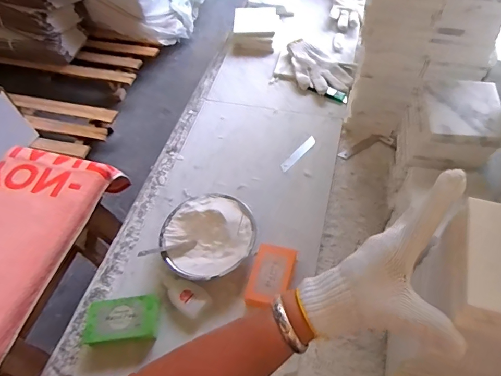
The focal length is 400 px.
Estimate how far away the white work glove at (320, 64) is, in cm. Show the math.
Endpoints: (287, 48), (353, 81)
Physical size ≈ 17.0 cm
Apparent size = √((353 - 287)² + (81 - 48)²) = 74 px
Distance = focal length × physical size / apparent size = 400 × 17.0 / 74 = 91.9 cm
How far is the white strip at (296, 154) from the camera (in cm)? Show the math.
Endpoints: (281, 170), (314, 138)
Physical size ≈ 9.1 cm
Apparent size = √((314 - 281)² + (170 - 138)²) = 46 px
Distance = focal length × physical size / apparent size = 400 × 9.1 / 46 = 79.1 cm
